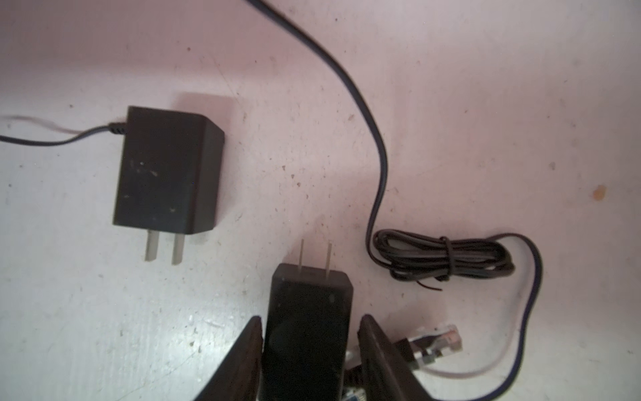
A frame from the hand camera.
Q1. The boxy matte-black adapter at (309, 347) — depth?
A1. 8.9 centimetres

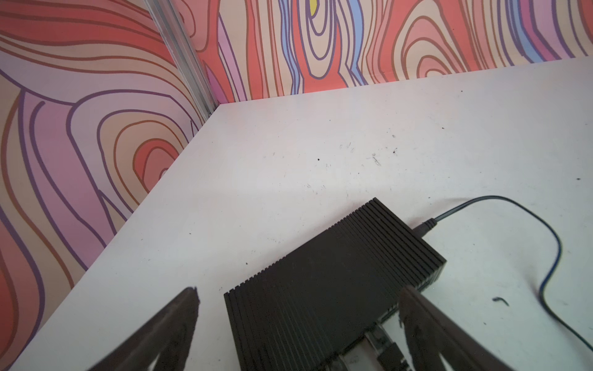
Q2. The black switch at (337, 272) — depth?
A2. 14.4 centimetres

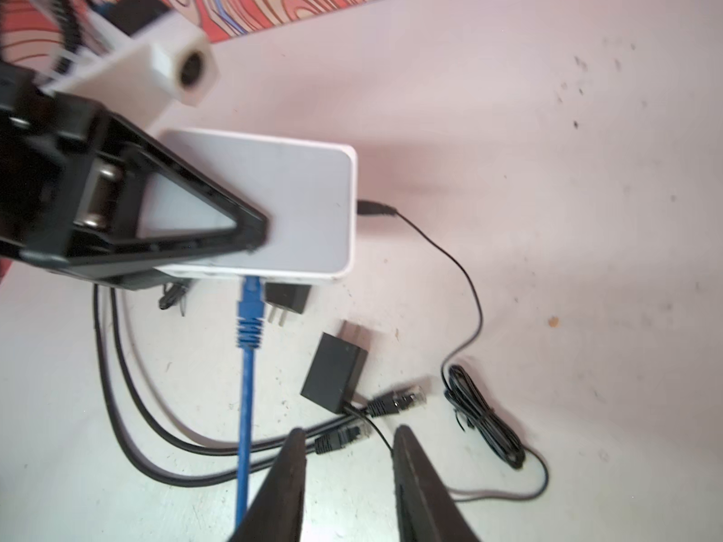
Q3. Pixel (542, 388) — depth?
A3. 21.0 centimetres

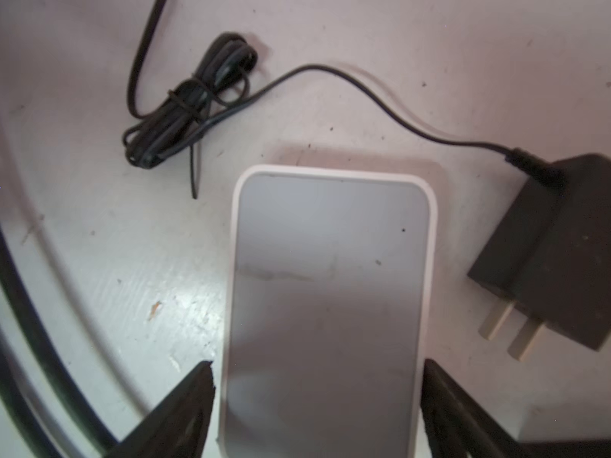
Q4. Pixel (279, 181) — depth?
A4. 8.8 centimetres

